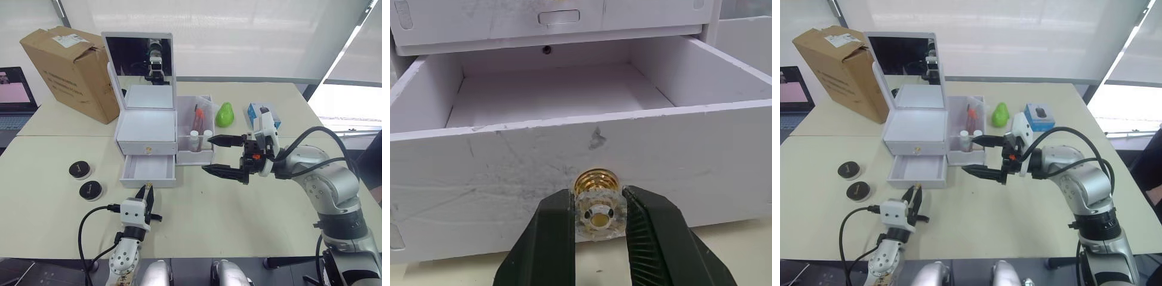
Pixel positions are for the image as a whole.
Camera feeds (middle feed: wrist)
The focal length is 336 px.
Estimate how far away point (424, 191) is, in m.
0.100
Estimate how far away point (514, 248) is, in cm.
7.1
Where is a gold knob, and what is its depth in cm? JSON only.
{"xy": [598, 201], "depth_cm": 9.5}
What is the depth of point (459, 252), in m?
0.116
